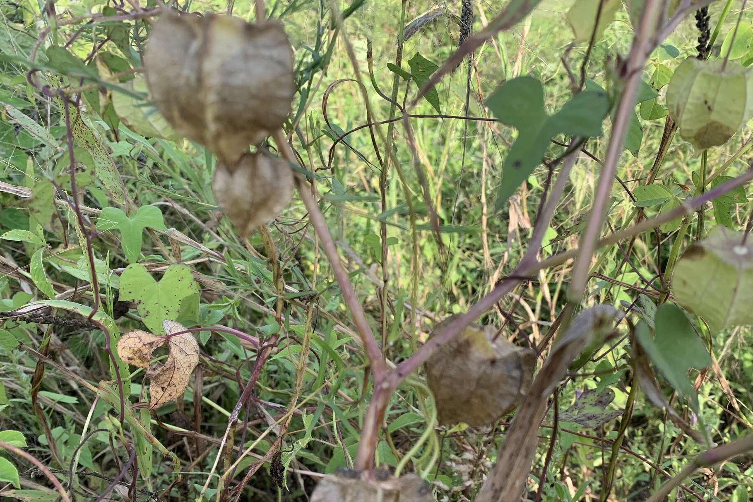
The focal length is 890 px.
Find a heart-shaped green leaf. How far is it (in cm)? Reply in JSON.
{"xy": [160, 294], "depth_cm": 35.5}
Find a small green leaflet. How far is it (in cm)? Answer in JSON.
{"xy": [540, 126], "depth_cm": 21.3}
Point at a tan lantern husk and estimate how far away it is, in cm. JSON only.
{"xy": [220, 78], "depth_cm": 20.1}
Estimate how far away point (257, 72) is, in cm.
20.2
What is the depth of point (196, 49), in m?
0.20
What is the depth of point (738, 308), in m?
0.23
